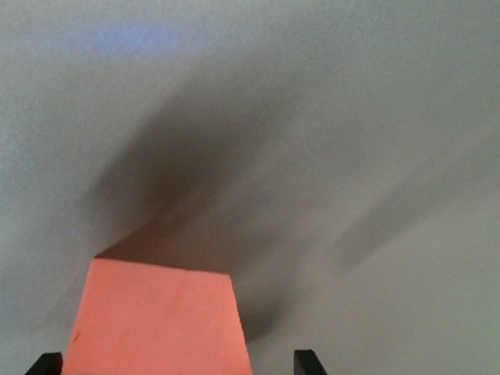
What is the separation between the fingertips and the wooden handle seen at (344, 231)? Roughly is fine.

There isn't a wooden handle in this view.

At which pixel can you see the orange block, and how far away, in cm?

(155, 365), 12 cm

